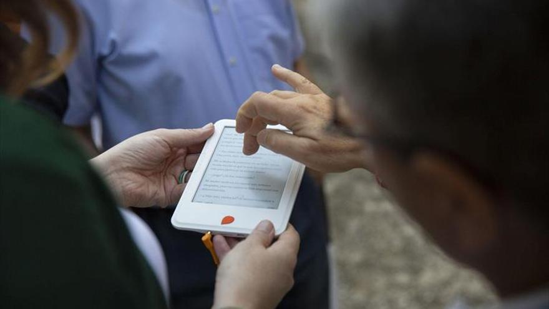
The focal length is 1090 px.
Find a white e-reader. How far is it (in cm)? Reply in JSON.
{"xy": [238, 186], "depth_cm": 104.0}
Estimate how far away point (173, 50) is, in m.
1.162
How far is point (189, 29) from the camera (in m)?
1.173
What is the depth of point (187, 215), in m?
1.025
